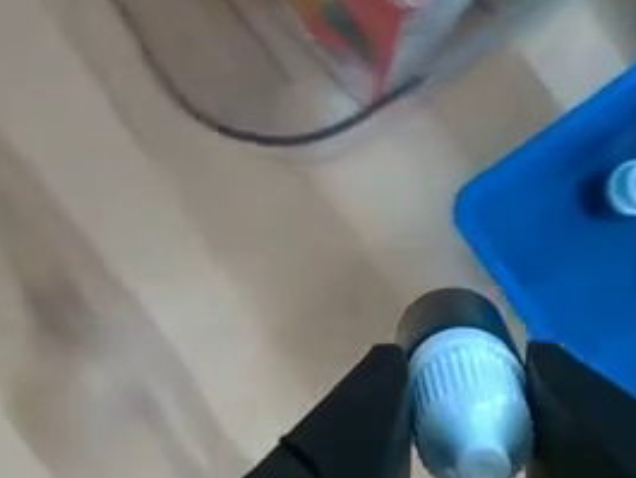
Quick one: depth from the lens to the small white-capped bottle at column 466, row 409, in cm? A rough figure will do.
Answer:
9 cm.
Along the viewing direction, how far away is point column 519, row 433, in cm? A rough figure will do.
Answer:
9 cm.
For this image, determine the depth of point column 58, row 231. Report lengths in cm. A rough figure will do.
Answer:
28 cm.
